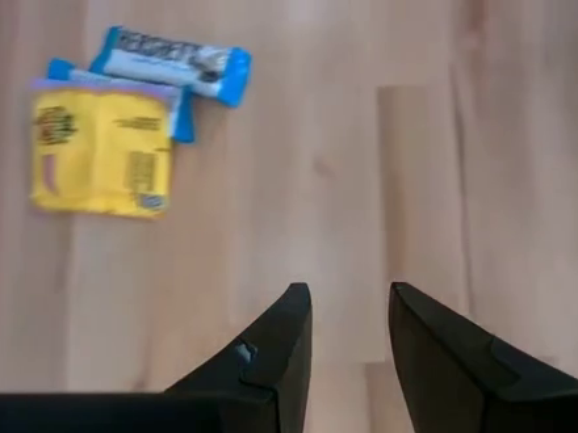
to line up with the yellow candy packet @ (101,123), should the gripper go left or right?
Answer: left
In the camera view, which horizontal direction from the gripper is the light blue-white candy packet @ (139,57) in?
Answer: left
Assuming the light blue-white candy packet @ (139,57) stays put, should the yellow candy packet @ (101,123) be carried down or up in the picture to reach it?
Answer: up
